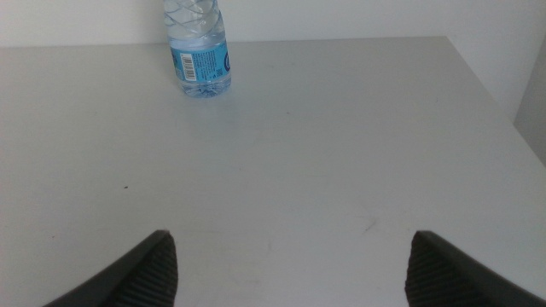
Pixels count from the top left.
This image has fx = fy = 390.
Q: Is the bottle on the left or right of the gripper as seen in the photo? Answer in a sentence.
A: Relative to my fingers, the bottle is on my left.
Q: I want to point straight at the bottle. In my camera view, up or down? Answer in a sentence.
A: In the wrist camera image, pointing straight at the bottle requires the gripper to move up.
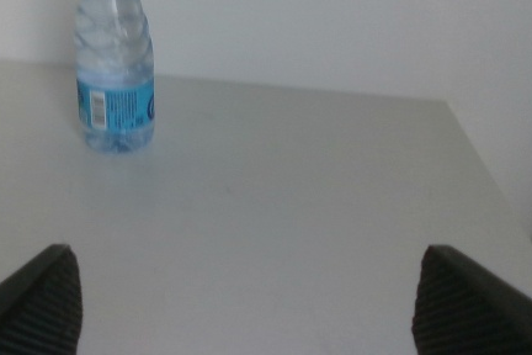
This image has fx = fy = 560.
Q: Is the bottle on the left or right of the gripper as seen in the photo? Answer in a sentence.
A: Relative to my fingers, the bottle is on my left.
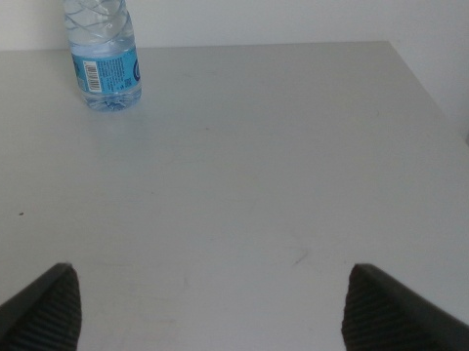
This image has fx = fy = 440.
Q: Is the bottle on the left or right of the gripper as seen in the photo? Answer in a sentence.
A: Relative to my fingers, the bottle is on my left.
